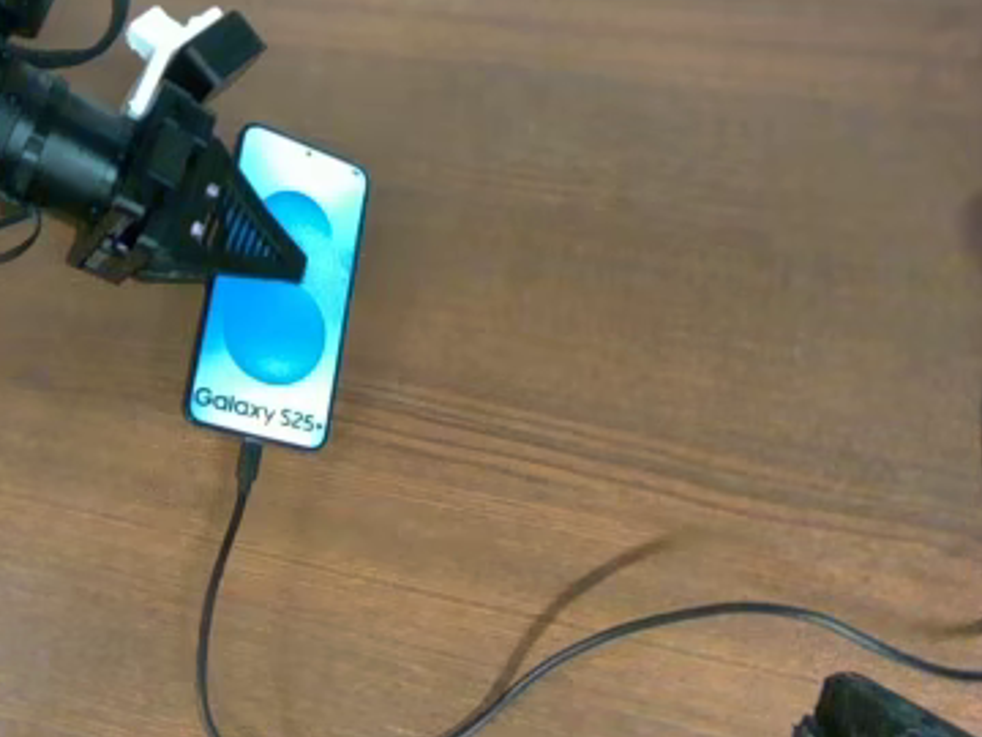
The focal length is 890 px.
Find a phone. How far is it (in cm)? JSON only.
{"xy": [268, 350], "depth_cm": 43.4}
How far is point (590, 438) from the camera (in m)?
0.455
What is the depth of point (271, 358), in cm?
43.4
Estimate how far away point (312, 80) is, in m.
0.586
